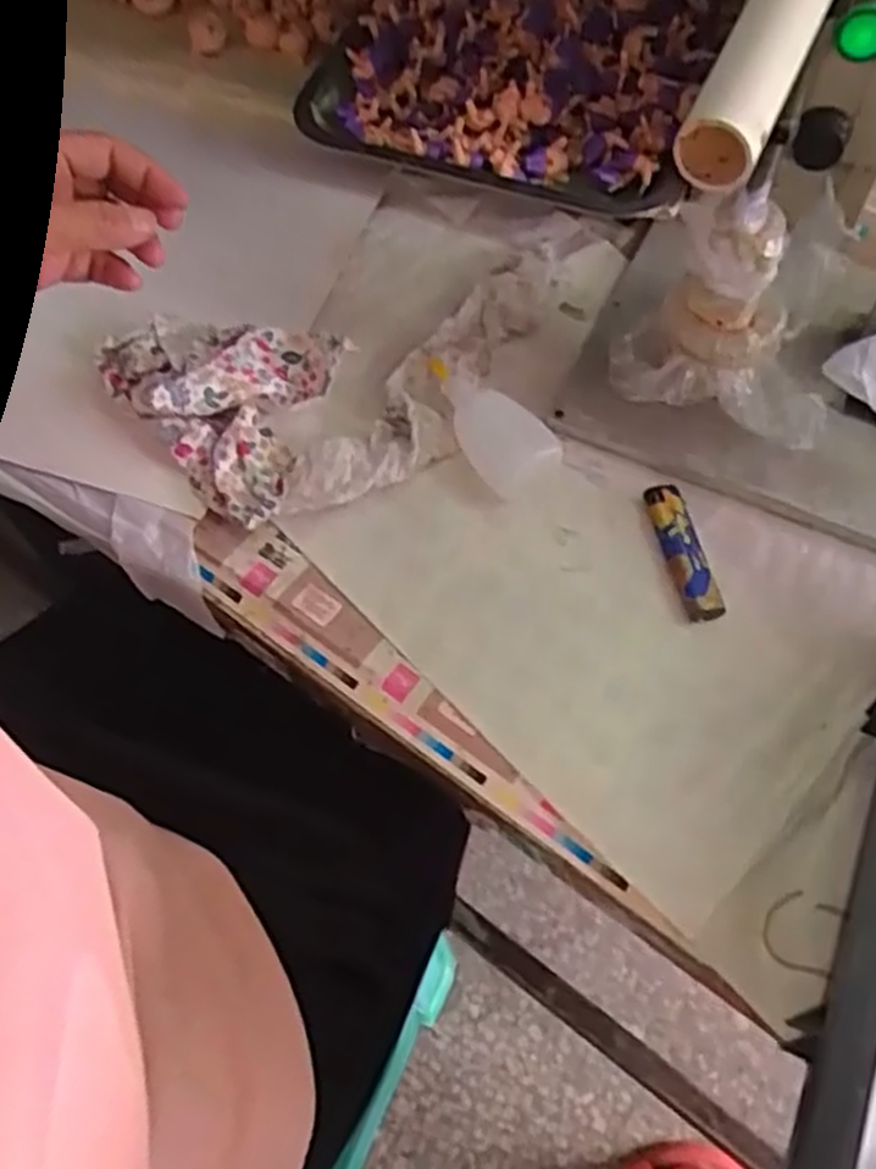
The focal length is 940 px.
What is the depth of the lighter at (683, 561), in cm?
50.1
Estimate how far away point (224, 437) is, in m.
0.53
